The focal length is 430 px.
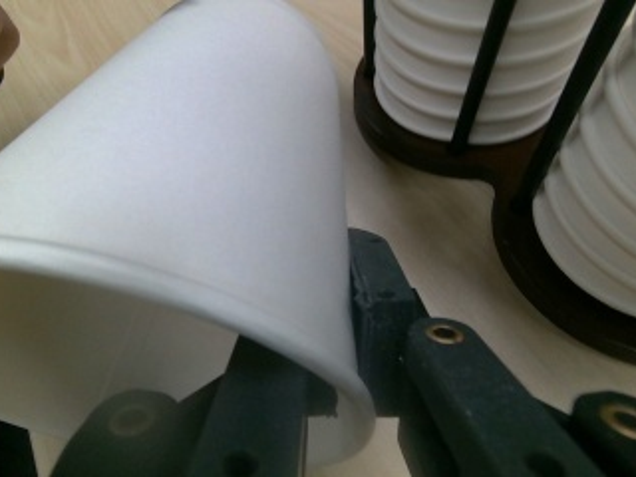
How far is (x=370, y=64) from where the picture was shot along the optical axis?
0.724 ft

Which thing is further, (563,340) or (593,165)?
(563,340)

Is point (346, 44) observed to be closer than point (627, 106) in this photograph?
No

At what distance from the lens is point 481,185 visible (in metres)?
0.20

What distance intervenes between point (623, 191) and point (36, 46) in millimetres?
344

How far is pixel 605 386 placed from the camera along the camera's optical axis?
0.15m

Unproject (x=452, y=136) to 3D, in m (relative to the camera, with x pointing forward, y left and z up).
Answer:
(0.194, -0.059, 0.045)

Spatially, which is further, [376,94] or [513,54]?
[376,94]

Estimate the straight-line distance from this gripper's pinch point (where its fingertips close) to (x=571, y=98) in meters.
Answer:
0.09

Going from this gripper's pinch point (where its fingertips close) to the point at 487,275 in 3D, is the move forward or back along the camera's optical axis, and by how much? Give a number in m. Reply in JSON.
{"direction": "forward", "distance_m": 0.065}

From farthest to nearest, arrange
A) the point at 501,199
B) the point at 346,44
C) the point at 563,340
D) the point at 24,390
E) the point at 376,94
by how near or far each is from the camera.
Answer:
the point at 346,44
the point at 376,94
the point at 501,199
the point at 563,340
the point at 24,390

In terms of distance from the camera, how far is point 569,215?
0.15 metres

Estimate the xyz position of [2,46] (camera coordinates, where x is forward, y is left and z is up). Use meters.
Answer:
(0.160, 0.122, 0.074)

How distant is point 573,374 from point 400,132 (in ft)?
0.40

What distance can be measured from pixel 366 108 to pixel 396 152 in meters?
0.03

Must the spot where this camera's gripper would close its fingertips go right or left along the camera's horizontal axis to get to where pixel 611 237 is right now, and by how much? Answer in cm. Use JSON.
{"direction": "right", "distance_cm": 8.5}

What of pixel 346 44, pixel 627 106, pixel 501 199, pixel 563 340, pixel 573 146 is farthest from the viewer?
pixel 346 44

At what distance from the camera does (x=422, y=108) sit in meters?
0.19

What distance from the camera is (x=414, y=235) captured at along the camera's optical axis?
189mm

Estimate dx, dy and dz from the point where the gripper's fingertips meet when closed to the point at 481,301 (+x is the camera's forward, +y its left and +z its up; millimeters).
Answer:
(60, -61, -18)

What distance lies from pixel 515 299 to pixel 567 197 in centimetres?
4.4

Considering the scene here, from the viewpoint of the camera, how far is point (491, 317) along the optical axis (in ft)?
0.55

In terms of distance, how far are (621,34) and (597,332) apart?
94mm

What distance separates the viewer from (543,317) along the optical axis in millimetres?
167

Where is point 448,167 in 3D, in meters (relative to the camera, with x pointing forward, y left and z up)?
(0.198, -0.059, 0.032)

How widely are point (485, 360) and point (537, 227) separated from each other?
12.2cm

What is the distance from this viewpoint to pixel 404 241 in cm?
18.8
